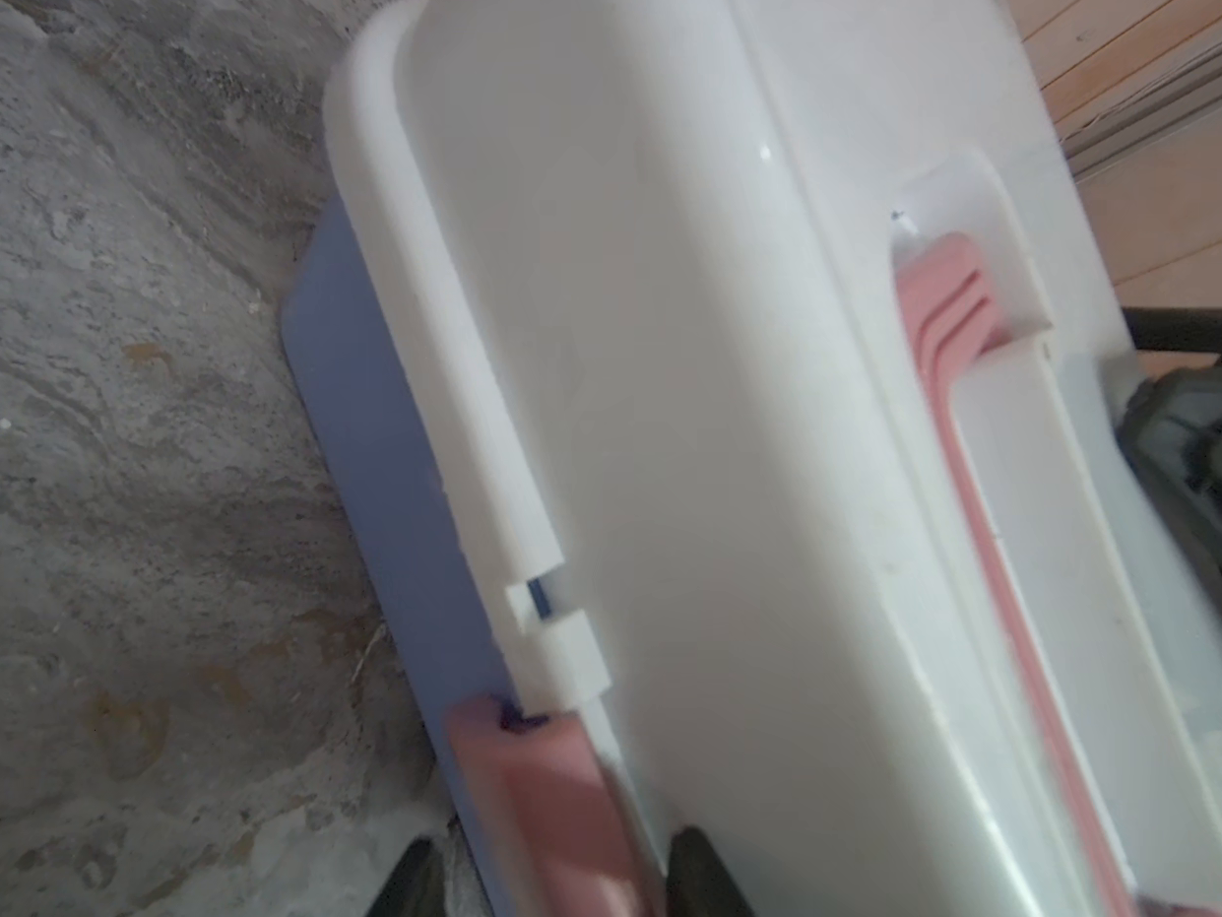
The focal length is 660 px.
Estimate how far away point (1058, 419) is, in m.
0.109
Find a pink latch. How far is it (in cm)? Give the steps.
Location: (567, 868)
Endpoints: (518, 905), (641, 857)
Size in pixels = √((641 − 518)² + (905 − 857)²) = 132 px
True size ≈ 1.9 cm
Distance = focal length × true size ÷ size in pixels = 660 × 1.9 ÷ 132 = 9.5 cm
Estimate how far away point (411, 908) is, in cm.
7.8
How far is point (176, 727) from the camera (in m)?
0.136
